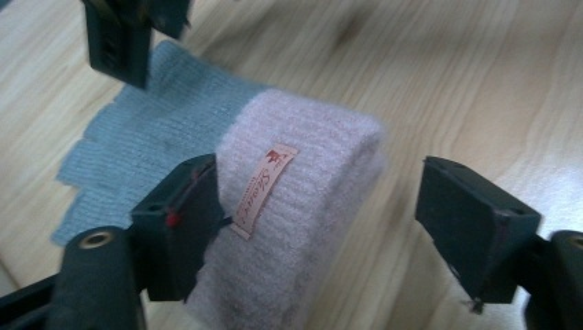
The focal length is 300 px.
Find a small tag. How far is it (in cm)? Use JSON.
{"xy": [244, 216], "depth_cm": 8.8}
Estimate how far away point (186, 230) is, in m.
0.07
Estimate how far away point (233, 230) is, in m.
0.09
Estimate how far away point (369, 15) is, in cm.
16.3
